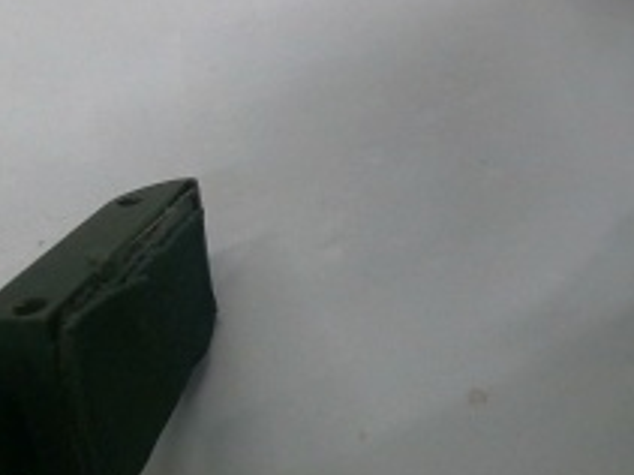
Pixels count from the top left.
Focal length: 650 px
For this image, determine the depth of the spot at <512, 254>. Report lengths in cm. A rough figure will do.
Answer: 10
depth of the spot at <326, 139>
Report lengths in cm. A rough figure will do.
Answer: 12
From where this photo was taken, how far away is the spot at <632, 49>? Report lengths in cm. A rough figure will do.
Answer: 11
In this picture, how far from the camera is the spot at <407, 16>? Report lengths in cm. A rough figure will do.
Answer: 12
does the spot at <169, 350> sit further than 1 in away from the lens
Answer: yep
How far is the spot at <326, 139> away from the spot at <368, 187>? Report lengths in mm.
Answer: 12
